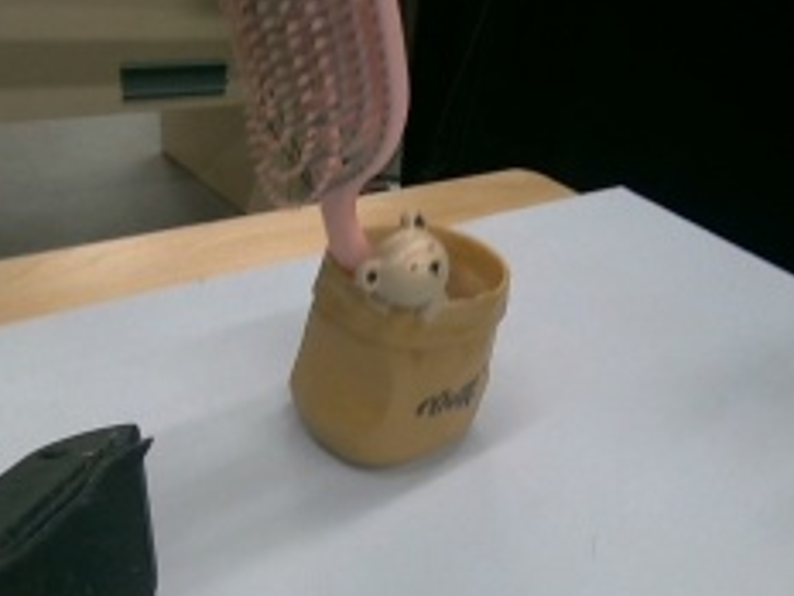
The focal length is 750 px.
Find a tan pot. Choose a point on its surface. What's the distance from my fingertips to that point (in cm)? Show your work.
Where the fingertips would meet: pixel (488, 457), depth ≈ 11.4 cm
Tan pot: pixel (391, 368), depth ≈ 27.8 cm
Forward = object depth − fingertip depth = 27.8 − 11.4 = 16.4 cm
Right of the fingertips ≈ -2.2 cm
Down from the fingertips ≈ -2.2 cm
Straight-line distance = √(forward² + right² + down²) = √(16.4² + (-2.2)² + (-2.2)²) = 16.7 cm
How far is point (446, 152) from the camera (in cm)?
152.4
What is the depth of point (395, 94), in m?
0.22
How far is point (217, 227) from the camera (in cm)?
49.8
